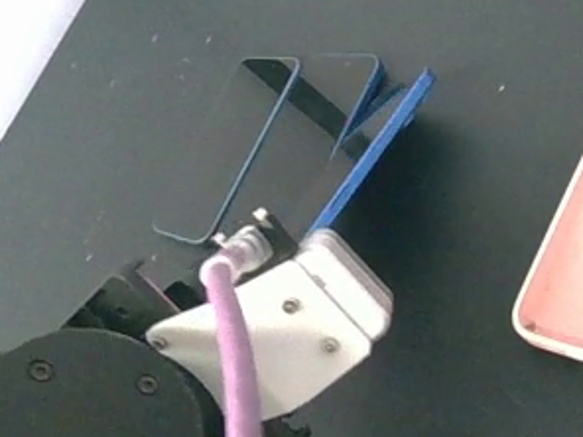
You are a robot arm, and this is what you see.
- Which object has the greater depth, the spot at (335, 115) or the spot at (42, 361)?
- The spot at (335, 115) is farther.
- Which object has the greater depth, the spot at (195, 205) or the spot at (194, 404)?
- The spot at (195, 205) is farther.
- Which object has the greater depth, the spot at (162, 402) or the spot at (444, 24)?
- The spot at (444, 24) is farther.
